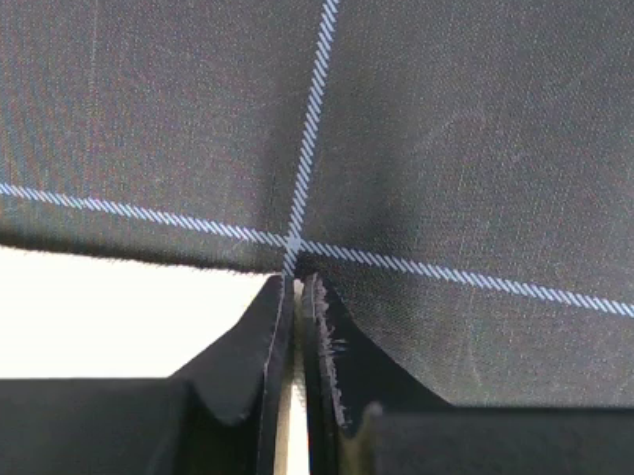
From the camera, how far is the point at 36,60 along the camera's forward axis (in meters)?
0.147

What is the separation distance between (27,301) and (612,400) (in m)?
0.149

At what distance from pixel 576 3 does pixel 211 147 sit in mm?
86

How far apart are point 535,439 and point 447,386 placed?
4.97 inches

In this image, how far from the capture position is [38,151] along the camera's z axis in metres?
0.154

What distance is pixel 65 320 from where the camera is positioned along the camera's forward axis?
0.160m

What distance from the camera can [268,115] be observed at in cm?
14.3

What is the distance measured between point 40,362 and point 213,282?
53mm

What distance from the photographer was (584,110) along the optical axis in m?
0.132

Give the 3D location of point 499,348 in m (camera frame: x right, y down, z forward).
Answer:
(0.044, 0.027, 0.150)

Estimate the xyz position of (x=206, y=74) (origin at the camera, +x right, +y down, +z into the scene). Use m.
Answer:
(-0.026, -0.038, 0.142)

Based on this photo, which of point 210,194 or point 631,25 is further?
point 210,194

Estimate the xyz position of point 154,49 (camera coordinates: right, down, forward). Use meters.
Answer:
(-0.038, -0.044, 0.142)

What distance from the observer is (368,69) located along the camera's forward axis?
0.136m

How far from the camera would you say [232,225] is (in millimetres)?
152

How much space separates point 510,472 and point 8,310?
0.159 metres

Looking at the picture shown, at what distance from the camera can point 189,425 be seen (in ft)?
0.137

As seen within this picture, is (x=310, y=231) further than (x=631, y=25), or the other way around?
(x=310, y=231)

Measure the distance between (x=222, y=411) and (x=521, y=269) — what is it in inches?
3.77

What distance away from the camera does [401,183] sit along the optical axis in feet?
0.467
